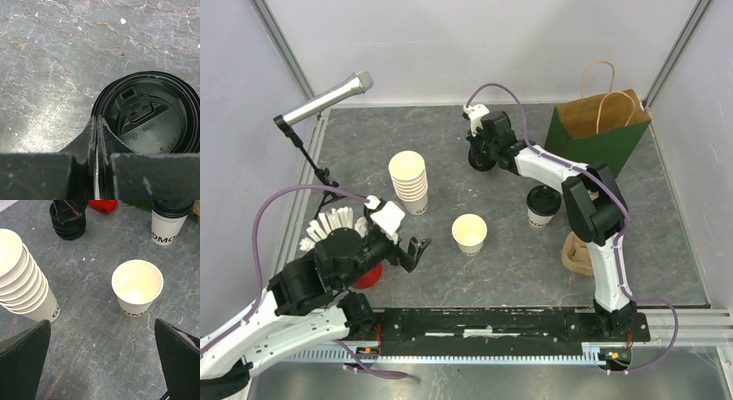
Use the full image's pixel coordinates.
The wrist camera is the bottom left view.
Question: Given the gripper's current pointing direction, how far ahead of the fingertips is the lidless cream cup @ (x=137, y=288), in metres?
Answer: About 0.186m along the axis.

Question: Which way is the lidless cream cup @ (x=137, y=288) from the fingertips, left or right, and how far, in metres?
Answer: Looks like 0.074m to the right.

